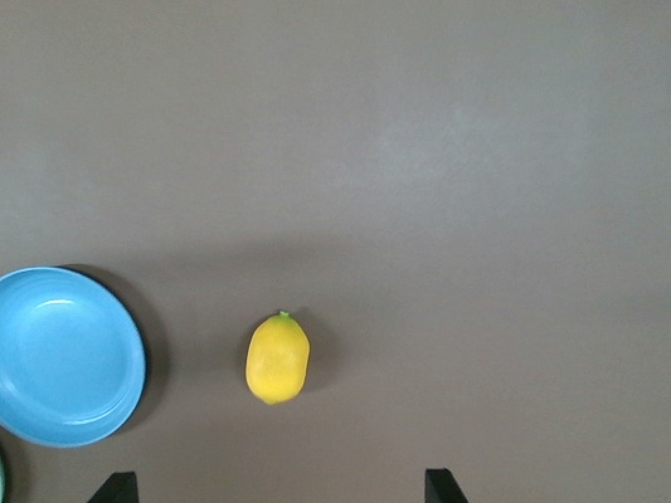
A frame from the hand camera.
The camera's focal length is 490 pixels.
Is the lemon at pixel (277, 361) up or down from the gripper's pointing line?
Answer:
down
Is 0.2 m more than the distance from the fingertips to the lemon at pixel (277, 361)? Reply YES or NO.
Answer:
NO
